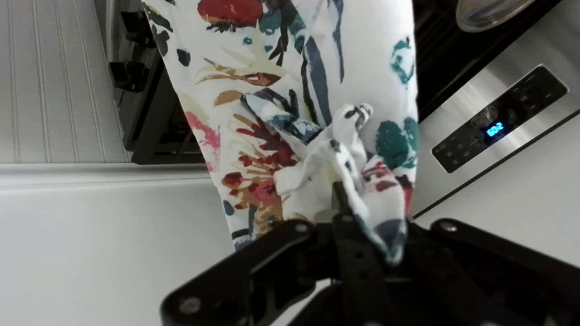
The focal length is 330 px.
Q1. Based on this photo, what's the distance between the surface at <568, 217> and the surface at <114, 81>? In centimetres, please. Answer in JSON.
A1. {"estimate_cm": 85.2}

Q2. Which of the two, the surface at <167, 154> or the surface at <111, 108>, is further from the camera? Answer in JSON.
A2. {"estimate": "surface at <111, 108>"}

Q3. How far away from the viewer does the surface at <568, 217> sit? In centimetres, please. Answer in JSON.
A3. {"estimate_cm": 63.4}

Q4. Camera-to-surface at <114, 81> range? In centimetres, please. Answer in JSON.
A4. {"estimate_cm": 54.0}

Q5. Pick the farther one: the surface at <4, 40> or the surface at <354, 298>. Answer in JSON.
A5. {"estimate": "surface at <4, 40>"}

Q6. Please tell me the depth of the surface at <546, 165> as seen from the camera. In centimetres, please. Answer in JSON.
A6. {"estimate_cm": 65.3}

